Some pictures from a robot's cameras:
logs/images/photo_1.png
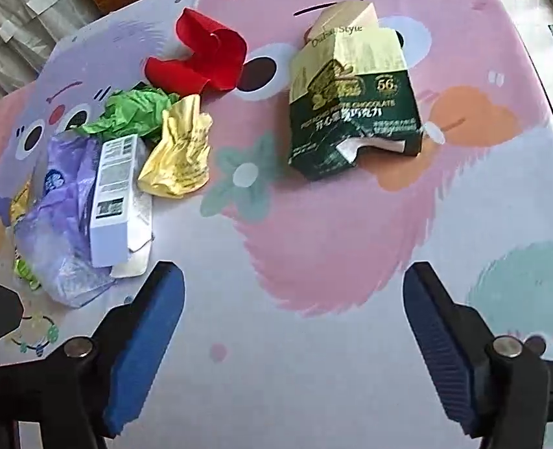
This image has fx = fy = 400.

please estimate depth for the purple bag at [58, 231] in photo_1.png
28.6cm
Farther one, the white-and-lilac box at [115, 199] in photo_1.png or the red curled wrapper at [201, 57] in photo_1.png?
the red curled wrapper
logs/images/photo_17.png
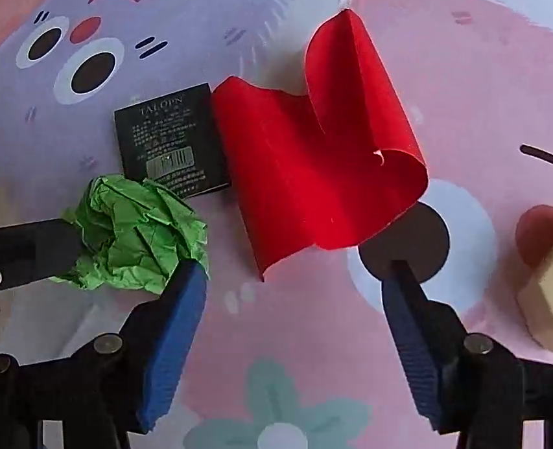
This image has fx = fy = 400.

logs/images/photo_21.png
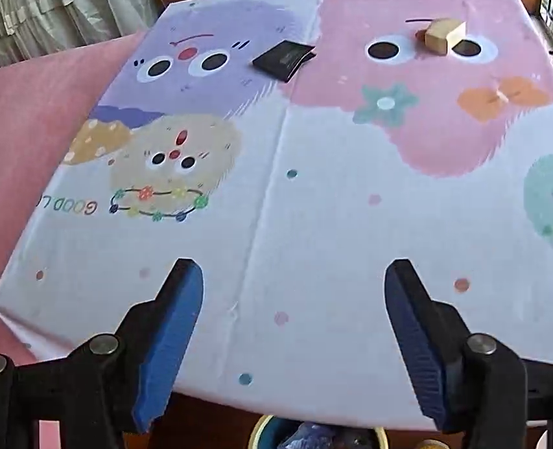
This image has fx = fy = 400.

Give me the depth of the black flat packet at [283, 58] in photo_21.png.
51.1cm
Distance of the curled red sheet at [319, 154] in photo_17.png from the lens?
16.9cm
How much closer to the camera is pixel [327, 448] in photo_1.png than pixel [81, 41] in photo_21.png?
142.1cm
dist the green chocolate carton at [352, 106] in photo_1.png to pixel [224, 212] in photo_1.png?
12.1cm
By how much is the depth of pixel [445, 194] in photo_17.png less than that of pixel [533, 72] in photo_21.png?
23.1cm
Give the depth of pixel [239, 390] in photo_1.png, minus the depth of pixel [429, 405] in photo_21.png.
16.3cm
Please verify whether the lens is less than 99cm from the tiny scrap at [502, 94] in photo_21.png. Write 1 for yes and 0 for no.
1
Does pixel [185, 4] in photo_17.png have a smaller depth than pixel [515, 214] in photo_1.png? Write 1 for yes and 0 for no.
0
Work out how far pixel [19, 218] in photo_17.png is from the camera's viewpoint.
22.5cm
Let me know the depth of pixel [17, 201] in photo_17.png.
23.1cm
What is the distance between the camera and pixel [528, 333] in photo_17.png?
14.5cm
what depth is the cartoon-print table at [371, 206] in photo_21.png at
37.9cm
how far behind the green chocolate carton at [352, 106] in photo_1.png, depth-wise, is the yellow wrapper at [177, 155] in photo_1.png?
5.4cm
